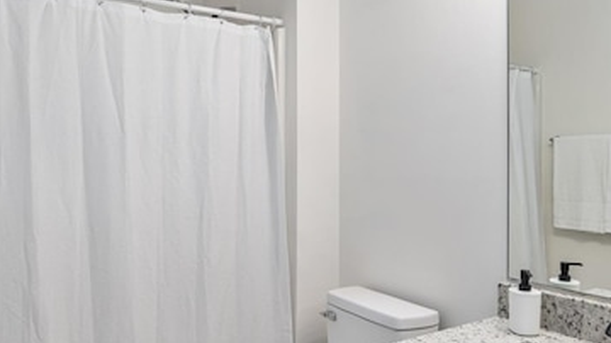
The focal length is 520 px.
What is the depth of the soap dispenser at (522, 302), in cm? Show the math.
Edge pixels: (524, 268), (524, 336)
True span: about 18.0 cm
Span in pixels = 336 - 268 = 68 px
Distance = focal length * true span / span in pixels = 520 * 18.0 / 68 = 137.6 cm
